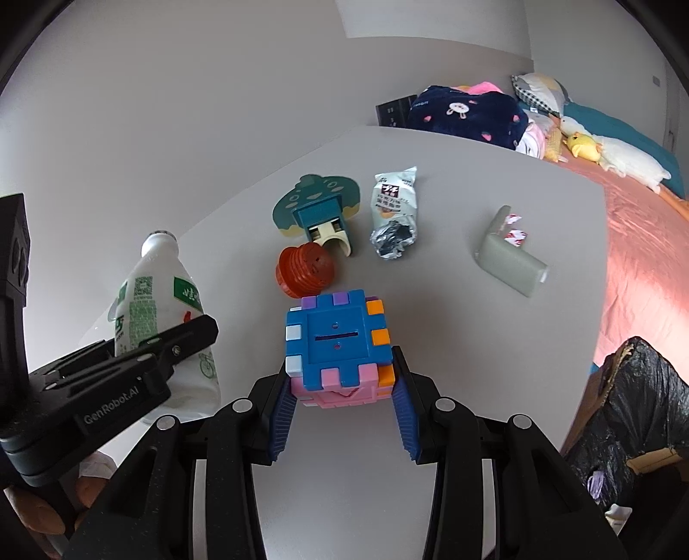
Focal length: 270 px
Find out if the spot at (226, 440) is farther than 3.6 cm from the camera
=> Yep.
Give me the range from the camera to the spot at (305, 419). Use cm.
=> Relative to the camera, the spot at (305, 419) sits at a depth of 15.0 cm.
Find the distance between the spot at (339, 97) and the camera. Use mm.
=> From where the picture was taken, the spot at (339, 97) is about 429 mm away.
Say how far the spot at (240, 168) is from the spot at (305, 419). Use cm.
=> The spot at (240, 168) and the spot at (305, 419) are 39.0 cm apart.
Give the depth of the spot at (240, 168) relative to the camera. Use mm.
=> The z-distance from the camera to the spot at (240, 168) is 378 mm.
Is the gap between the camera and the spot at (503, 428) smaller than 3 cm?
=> Nope.
